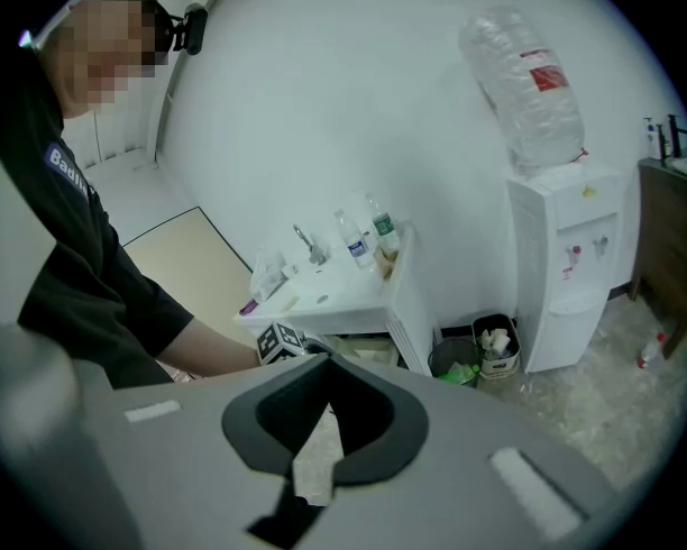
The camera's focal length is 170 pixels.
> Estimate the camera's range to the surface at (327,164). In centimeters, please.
68.1 cm
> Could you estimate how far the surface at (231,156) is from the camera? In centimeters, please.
83.8 cm
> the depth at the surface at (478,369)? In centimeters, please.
59.7 cm
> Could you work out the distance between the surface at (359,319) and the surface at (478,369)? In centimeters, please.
68.6 cm
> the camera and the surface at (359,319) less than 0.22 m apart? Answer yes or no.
No
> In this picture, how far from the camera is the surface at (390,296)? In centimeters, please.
35.9 cm
